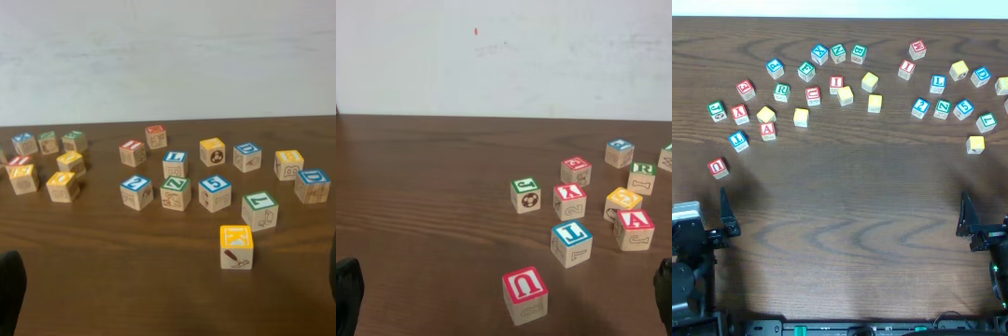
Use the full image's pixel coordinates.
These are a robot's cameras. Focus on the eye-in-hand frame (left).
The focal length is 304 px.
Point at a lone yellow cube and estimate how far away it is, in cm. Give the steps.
Position in the image: (236, 245)
Endpoints: (236, 225), (236, 269)
Size in pixels = 269 - 225 = 44 px
Actual size: about 4.2 cm
Depth = focal length * actual size / size in pixels = 304 * 4.2 / 44 = 29.0 cm
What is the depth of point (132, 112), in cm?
62.8
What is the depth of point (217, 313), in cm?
25.8
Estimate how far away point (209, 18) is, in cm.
52.3
